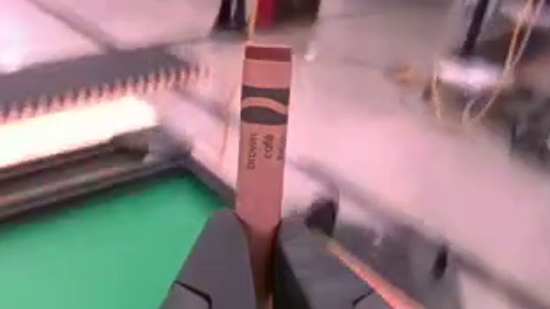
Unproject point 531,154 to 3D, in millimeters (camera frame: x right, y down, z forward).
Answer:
(1141, -1, 2729)

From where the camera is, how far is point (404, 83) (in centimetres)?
330.6

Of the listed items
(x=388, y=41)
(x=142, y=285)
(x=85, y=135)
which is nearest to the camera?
(x=142, y=285)

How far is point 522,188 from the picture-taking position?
2481mm

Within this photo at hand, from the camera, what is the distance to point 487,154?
8.873 ft

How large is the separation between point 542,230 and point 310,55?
173.9 centimetres

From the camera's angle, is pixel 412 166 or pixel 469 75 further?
pixel 469 75

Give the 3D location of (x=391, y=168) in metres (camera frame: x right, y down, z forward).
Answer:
(0.469, 0.057, 2.429)

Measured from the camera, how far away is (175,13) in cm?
352.7

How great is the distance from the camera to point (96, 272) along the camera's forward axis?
0.427 metres

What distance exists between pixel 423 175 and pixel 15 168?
211.0 centimetres

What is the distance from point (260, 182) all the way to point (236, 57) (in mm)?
3016

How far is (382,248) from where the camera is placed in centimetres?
96.1

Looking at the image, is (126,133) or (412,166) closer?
(126,133)

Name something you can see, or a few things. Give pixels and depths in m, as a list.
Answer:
- reddish-brown crayon (262,131): 0.099 m

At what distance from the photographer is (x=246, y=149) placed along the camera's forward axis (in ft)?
0.323

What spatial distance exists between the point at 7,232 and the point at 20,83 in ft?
6.966

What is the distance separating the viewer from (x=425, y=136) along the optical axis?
2.768 m
